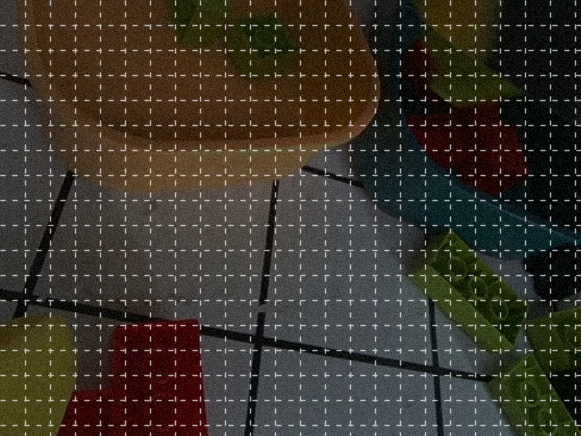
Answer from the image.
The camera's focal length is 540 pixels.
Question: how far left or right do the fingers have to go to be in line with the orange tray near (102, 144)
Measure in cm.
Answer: 8 to the left

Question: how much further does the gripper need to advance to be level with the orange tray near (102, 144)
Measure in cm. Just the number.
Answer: 10

